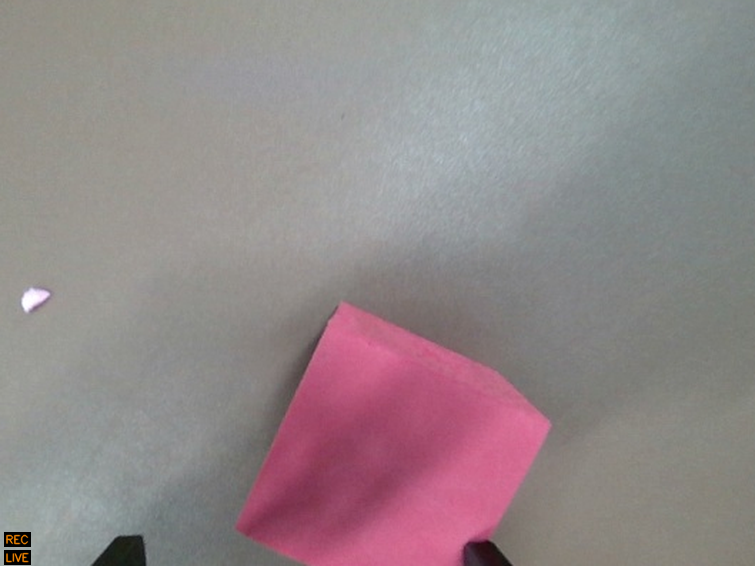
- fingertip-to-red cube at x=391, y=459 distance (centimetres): 5
